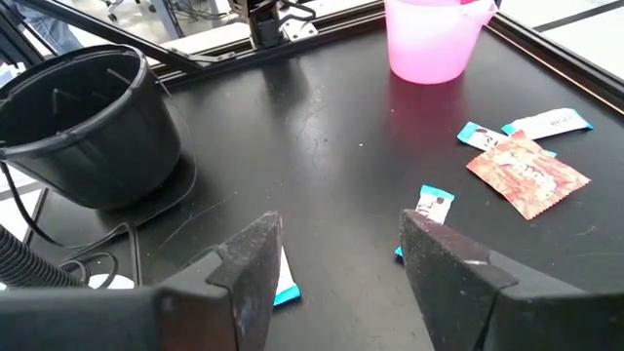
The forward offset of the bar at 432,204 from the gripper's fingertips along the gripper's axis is 19.8 cm.
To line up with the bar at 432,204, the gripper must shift right.
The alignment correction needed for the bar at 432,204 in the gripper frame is 11.4 cm to the right and 8.9 cm down.
